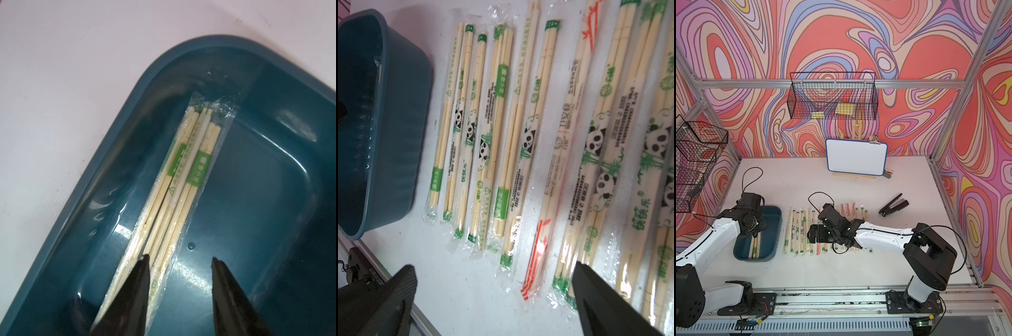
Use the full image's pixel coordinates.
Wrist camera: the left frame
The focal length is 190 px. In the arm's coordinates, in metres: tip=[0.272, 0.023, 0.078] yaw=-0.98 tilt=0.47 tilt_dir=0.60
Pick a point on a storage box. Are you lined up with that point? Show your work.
Storage box: pixel (273, 189)
Spot straight below the gripper: (178, 230)
Offset right in the image ~ 0.078 m
Offset up in the image ~ 0.032 m
Image right, in the arm's axes = (cos(yaw), sin(yaw)) = (cos(-0.98), sin(-0.98)) = (0.557, -0.830)
Image up, in the arm's axes = (-sin(yaw), cos(yaw)) = (0.830, 0.557)
Move = offset right * image right + offset up * image up = 0.078 * (0.557, -0.830) + 0.032 * (0.830, 0.557) = (0.070, -0.047) m
Goal = tip + move = (0.272, 0.023) + (0.070, -0.047) = (0.342, -0.024) m
Distance to move = sqrt(0.070**2 + (-0.047)**2) = 0.084 m
Lined up (within 0.02 m)? 0.084 >= 0.02, so no
